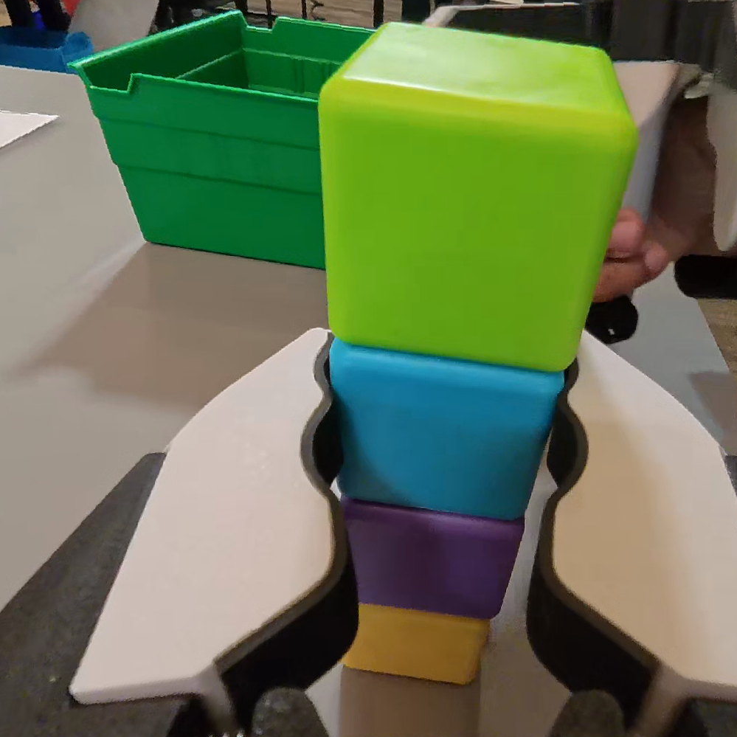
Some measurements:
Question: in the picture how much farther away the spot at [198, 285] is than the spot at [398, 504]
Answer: Around 24.0 centimetres.

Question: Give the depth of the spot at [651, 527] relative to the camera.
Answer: Around 7.5 centimetres.

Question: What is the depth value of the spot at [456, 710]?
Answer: Around 17.2 centimetres.

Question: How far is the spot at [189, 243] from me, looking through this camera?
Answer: Around 39.4 centimetres.

